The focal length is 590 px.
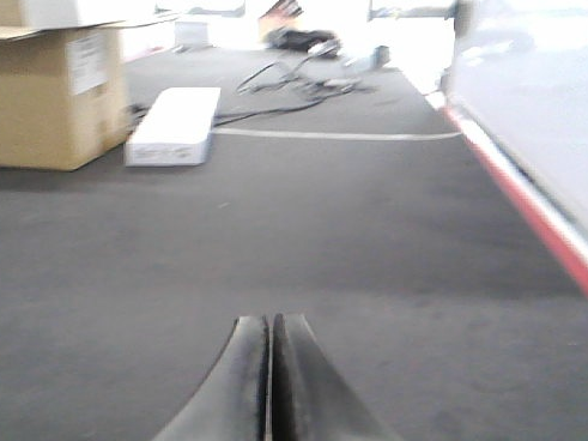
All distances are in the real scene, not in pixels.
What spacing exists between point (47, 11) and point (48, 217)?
13.19 inches

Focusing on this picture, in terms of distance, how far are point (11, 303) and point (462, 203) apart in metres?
0.665

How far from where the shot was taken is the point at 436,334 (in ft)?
1.949

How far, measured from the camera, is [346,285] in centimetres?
68.5

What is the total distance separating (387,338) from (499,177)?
58.5 cm

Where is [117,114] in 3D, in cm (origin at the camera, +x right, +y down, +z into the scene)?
(-36.7, -22.2, 122.1)

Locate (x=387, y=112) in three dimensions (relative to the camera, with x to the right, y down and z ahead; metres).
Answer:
(0.251, -0.292, 1.597)

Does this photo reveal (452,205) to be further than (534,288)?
Yes

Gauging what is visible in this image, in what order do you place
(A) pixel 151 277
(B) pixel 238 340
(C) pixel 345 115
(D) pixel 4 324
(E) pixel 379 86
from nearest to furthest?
(B) pixel 238 340 → (D) pixel 4 324 → (A) pixel 151 277 → (C) pixel 345 115 → (E) pixel 379 86

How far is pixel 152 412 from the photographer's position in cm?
47.6

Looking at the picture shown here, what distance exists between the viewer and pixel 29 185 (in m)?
0.988

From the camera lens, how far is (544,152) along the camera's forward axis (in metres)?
0.986

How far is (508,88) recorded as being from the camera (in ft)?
3.931

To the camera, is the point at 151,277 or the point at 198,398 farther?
the point at 151,277

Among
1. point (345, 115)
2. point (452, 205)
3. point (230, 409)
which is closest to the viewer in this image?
point (230, 409)

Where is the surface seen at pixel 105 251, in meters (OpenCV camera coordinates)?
(-0.242, 0.039, 0.755)

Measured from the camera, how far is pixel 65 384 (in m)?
0.505

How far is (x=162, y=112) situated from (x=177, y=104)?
0.087 metres

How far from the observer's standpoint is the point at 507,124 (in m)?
1.193

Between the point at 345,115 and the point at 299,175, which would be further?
the point at 345,115

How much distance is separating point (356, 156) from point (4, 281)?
0.724 m

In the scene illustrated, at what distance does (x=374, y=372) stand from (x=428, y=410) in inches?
2.42

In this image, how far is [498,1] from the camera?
131.6 centimetres
